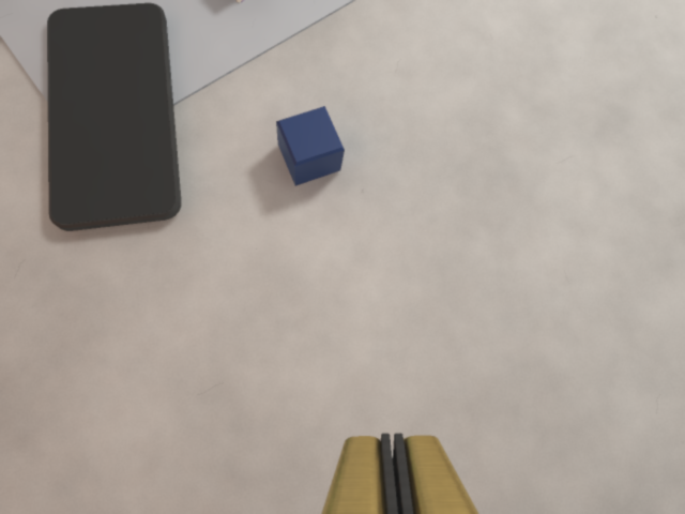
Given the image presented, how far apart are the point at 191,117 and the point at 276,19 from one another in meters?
0.09

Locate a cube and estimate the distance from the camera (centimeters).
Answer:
(309, 145), 27.9 centimeters

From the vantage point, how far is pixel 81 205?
279mm

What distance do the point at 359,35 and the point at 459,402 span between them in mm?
241

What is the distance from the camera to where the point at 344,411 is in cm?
27.1

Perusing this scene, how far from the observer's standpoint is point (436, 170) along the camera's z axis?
1.032 ft

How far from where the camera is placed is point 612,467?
27.5 cm

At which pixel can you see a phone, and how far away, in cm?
(110, 118), 29.4 cm

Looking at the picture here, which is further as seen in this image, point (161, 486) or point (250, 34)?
point (250, 34)

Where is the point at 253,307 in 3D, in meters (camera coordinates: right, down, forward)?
(-0.050, 0.028, 0.282)

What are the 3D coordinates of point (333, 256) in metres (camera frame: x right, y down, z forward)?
(-0.005, 0.000, 0.294)

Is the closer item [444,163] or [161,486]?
[161,486]

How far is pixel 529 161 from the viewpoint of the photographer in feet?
1.06

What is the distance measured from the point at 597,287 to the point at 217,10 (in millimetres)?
297

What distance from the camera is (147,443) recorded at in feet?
0.85

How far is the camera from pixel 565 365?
288mm

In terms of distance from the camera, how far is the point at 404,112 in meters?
0.32

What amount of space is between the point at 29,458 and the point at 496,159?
0.31m

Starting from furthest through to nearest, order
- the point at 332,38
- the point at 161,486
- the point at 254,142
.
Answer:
the point at 332,38 → the point at 254,142 → the point at 161,486
